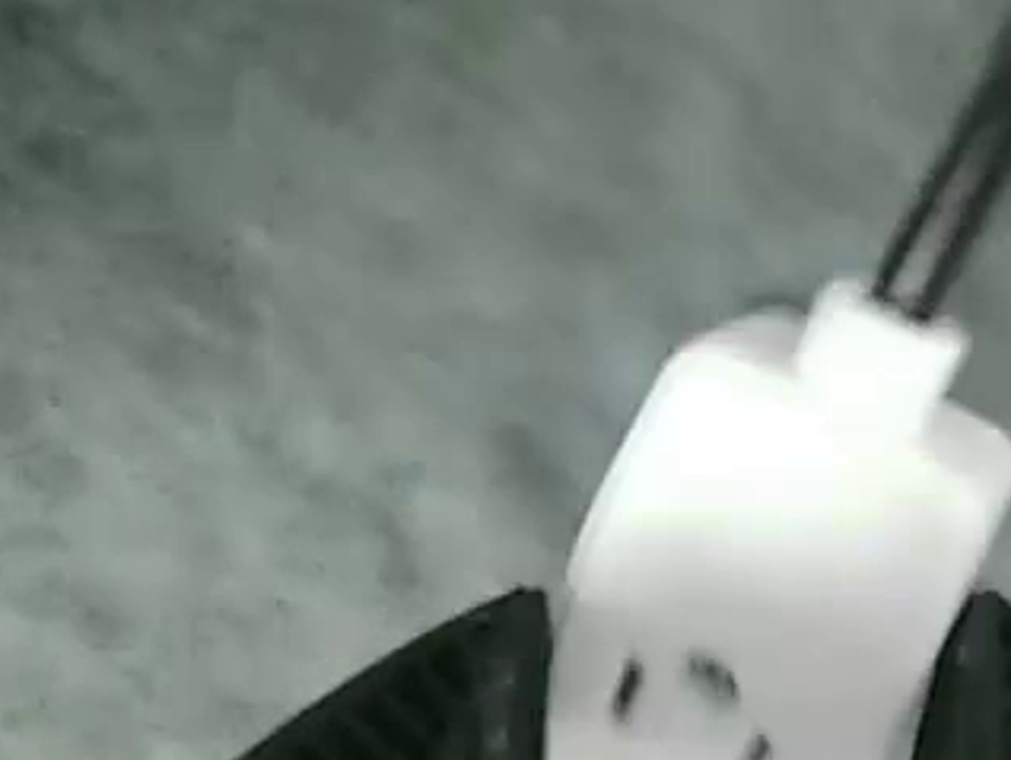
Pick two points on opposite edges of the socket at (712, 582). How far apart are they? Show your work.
Actual span ≈ 3.1 cm
Edges: (587, 519), (922, 687)
Apparent span = √((922 - 587)² + (687 - 519)²) = 375 px
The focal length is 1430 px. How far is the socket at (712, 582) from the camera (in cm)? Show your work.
Depth = focal length × actual span / apparent span = 1430 × 3.1 / 375 = 11.8 cm
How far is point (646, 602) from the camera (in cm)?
11.8
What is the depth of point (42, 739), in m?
0.139
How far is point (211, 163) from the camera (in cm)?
11.5
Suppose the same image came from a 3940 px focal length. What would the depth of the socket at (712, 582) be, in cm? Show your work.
Depth = focal length × actual span / apparent span = 3940 × 3.1 / 375 = 32.6 cm
